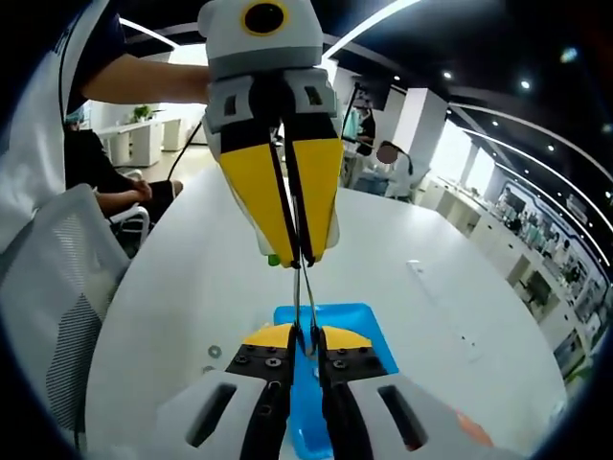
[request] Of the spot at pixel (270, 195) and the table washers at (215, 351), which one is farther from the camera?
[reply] table washers at (215, 351)
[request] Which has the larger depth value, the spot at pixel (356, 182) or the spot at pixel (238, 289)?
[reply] spot at pixel (356, 182)
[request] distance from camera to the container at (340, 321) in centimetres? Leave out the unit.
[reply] 24.2
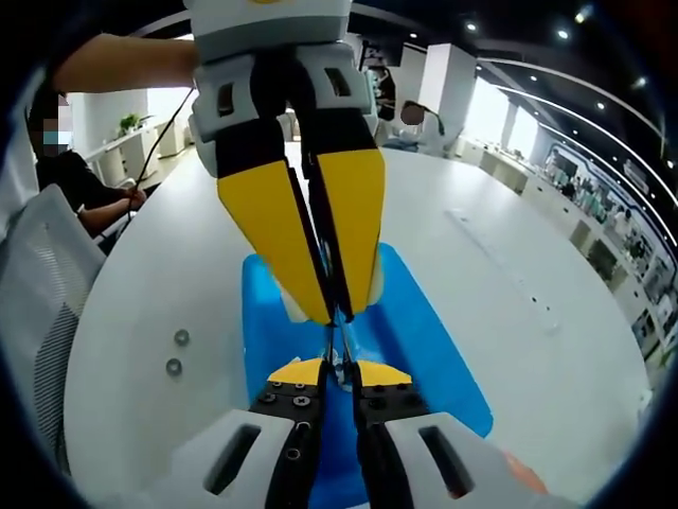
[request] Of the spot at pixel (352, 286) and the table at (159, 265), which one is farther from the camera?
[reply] table at (159, 265)
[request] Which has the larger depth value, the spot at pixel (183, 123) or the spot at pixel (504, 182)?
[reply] spot at pixel (183, 123)
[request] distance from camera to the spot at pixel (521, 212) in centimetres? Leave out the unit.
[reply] 50.6
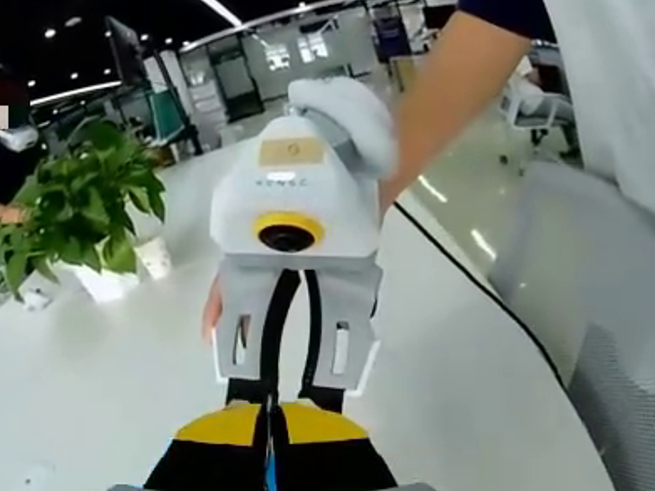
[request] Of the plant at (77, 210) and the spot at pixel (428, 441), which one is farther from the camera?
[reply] plant at (77, 210)
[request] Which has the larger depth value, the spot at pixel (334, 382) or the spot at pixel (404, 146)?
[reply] spot at pixel (404, 146)
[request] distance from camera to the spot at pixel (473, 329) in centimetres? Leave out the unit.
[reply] 36.6
